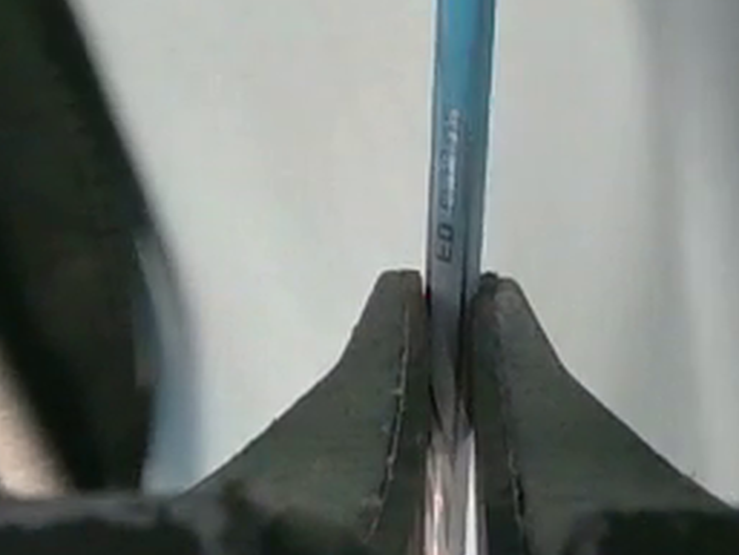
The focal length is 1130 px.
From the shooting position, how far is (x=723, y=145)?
239 millimetres

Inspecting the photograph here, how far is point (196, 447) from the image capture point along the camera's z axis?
18.13 inches

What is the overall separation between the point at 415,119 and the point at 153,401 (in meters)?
0.189

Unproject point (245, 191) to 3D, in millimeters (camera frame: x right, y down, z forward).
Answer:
(-40, -29, 367)

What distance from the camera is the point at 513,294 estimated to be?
12.9cm

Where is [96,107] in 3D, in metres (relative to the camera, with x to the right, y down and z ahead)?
(-0.095, -0.060, 0.392)

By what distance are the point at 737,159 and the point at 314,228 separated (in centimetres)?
15.2

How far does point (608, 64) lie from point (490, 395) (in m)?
0.166

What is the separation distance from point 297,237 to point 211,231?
41 mm

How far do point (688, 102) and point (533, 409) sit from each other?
0.536 ft

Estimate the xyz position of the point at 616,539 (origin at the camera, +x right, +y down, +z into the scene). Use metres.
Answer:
(0.007, 0.008, 0.034)

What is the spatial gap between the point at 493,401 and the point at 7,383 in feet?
1.123

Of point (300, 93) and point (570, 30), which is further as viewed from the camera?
point (300, 93)

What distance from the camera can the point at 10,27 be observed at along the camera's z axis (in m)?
0.377

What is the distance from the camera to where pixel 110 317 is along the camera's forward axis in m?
0.412

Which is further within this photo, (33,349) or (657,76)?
(33,349)

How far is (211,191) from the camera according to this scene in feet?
1.240

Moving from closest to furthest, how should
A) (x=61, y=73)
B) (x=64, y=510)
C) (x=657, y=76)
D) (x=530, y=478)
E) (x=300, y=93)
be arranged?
(x=64, y=510), (x=530, y=478), (x=657, y=76), (x=300, y=93), (x=61, y=73)

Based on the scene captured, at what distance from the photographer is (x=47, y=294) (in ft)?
1.355

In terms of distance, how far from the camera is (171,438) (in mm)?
470

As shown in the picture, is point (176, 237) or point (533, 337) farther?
point (176, 237)

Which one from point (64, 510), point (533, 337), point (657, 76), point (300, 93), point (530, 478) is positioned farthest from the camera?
point (300, 93)

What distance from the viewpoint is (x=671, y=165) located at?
25.1 centimetres
